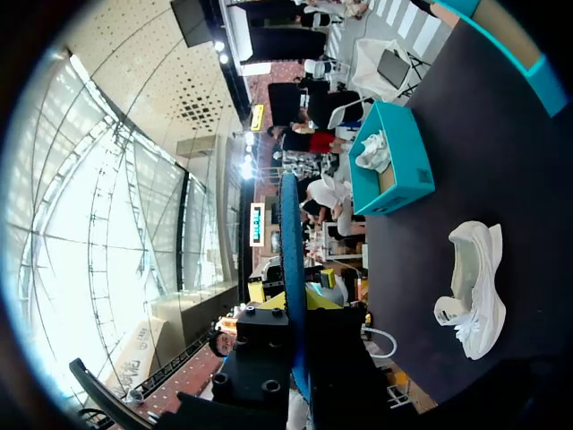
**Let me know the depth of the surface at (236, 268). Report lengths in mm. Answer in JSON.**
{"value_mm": 7164}

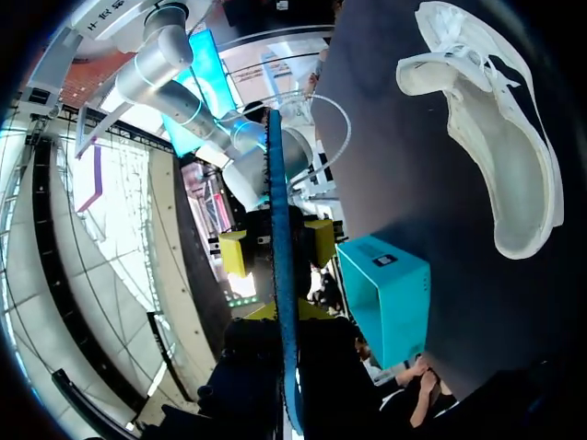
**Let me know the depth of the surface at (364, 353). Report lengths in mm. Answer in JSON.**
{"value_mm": 2097}

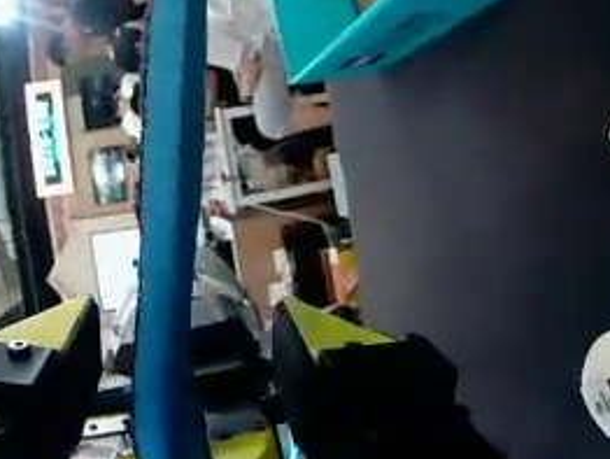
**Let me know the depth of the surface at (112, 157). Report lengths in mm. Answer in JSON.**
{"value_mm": 6634}

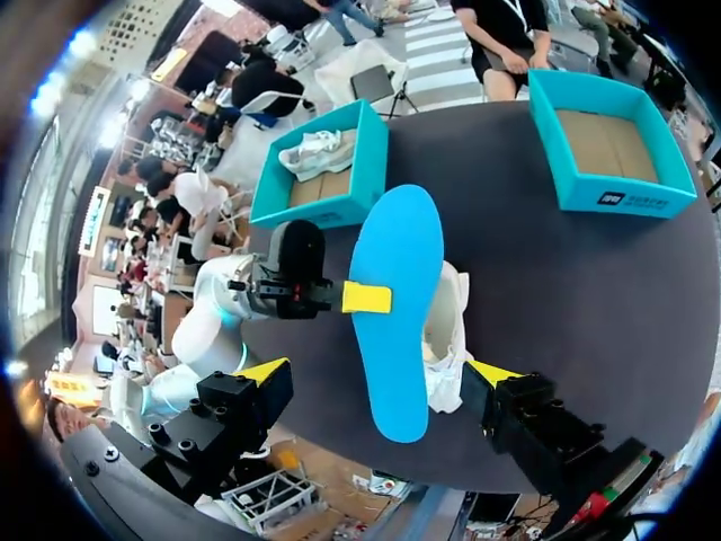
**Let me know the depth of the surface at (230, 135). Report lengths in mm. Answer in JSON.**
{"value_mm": 3159}

